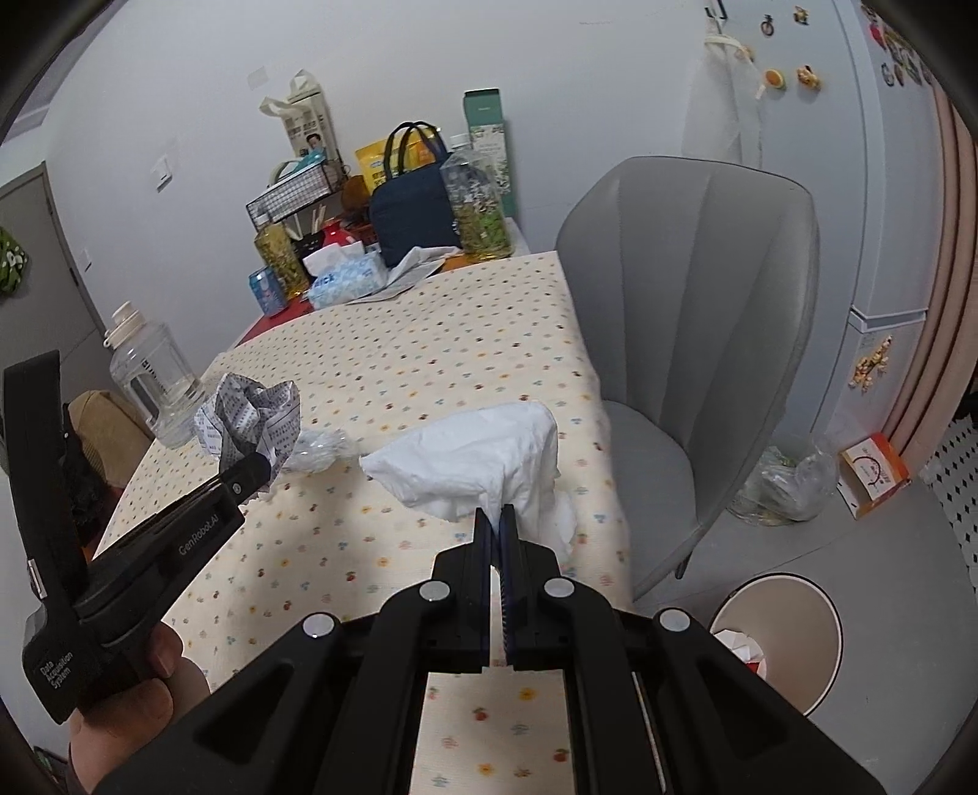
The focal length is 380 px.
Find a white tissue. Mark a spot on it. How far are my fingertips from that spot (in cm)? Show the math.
Where the fingertips would meet: pixel (492, 522), depth ≈ 12.9 cm
White tissue: pixel (487, 459), depth ≈ 12.9 cm
Forward = object depth − fingertip depth = 12.9 − 12.9 = 0.0 cm
Right of the fingertips ≈ -0.2 cm
Down from the fingertips ≈ -2.3 cm
Distance = √(forward² + right² + down²) = √(0.0² + (-0.2)² + (-2.3)²) = 2.3 cm
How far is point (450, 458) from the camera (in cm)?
13.0
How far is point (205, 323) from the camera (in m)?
1.095
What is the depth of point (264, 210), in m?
0.759
